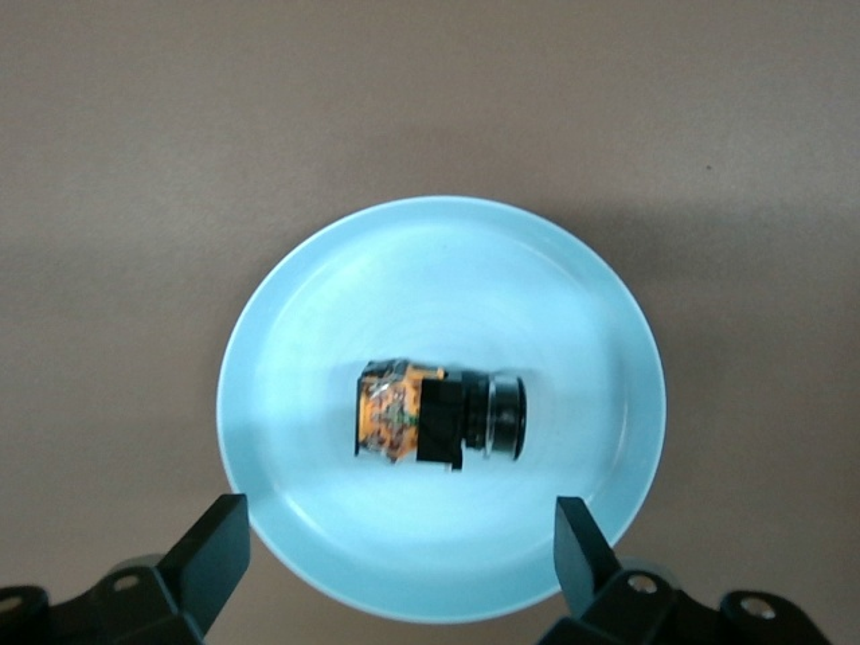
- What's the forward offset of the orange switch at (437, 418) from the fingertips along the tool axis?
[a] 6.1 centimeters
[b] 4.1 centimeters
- [b] 4.1 centimeters
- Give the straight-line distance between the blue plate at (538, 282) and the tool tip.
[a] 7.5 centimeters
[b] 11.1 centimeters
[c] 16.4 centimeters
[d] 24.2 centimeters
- [b] 11.1 centimeters
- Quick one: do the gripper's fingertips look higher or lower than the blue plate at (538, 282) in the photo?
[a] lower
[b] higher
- [a] lower
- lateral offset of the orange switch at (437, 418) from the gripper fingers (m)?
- 0.011 meters to the right
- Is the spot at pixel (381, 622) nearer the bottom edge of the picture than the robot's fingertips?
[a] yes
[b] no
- [a] yes
